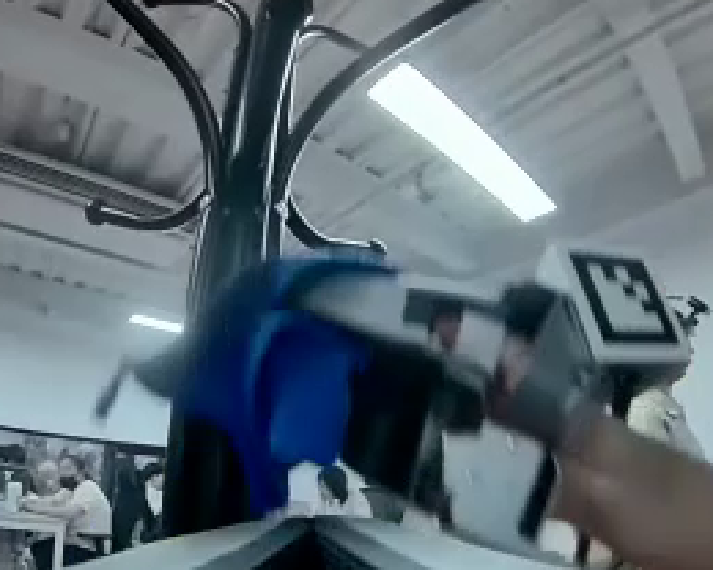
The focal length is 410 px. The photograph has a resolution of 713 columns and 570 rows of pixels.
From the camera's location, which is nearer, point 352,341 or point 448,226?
point 352,341

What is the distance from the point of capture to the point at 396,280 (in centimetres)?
19.0

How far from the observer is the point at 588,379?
0.501ft

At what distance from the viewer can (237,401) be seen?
0.563ft

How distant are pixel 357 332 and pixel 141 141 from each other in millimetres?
2648

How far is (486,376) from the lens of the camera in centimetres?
16.5

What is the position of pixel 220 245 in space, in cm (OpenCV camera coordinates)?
(-7.9, -2.4, 23.5)

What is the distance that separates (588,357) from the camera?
15.5cm

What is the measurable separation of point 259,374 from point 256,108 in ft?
0.426

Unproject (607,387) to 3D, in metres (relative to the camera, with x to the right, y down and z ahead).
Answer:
(0.112, 0.044, 0.168)

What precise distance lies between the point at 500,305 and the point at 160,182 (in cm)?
294.6

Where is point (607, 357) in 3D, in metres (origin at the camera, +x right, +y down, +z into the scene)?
(0.102, 0.028, 0.154)

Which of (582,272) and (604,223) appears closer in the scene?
(582,272)

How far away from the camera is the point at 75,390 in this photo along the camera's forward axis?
12.617 feet

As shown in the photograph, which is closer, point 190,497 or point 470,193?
point 190,497

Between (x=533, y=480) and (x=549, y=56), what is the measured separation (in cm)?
231.8

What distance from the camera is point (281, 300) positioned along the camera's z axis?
0.184 meters

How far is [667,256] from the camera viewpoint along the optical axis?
7.448ft

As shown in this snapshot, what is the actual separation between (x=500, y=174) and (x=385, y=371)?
1.838m

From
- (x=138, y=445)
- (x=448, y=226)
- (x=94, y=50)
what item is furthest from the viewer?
(x=138, y=445)

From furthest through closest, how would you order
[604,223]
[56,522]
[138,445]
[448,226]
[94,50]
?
[138,445], [448,226], [604,223], [56,522], [94,50]

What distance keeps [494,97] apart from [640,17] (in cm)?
86.3

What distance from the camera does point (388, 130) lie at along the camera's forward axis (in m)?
2.368
